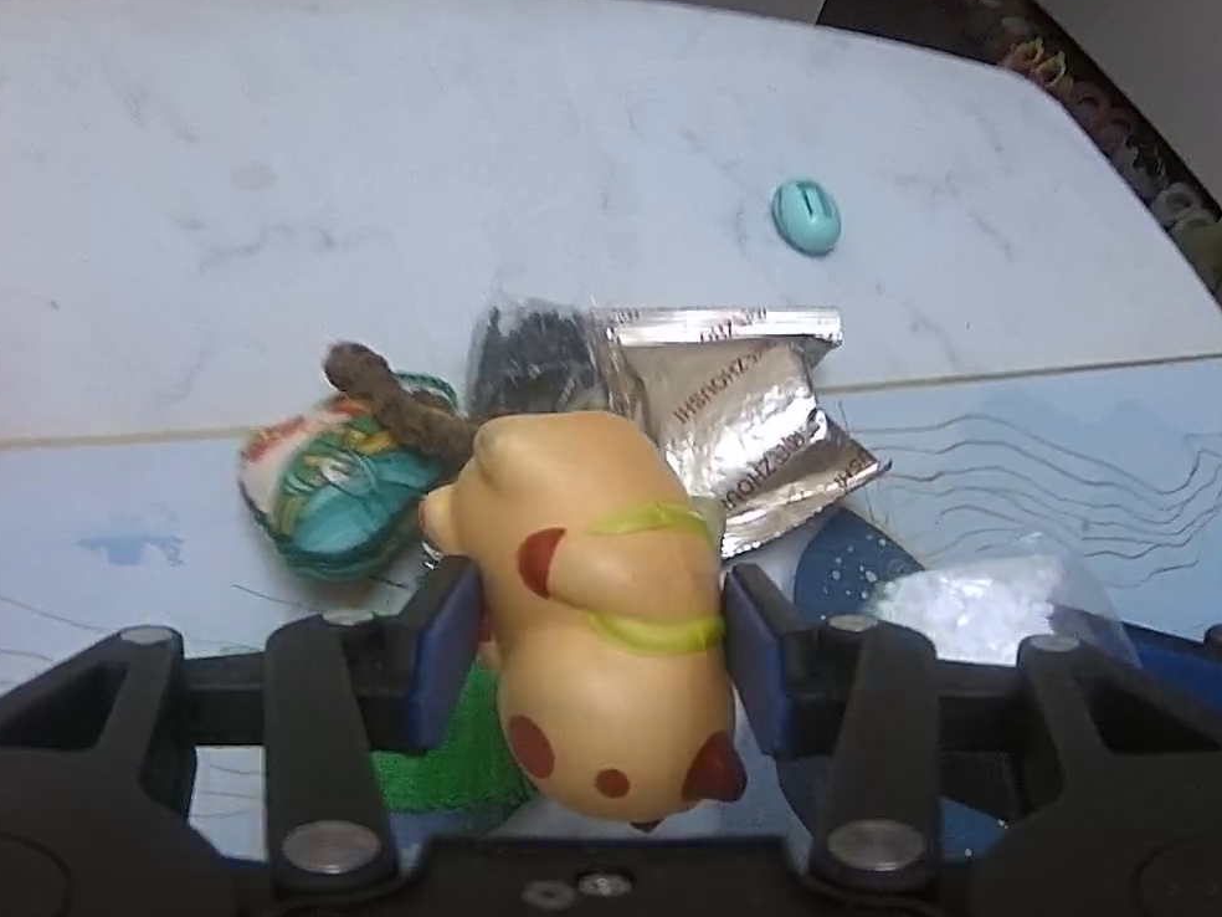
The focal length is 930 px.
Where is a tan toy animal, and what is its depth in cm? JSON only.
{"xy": [596, 557], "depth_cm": 14.5}
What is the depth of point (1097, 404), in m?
0.415
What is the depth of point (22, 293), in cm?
30.8
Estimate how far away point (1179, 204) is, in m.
1.988
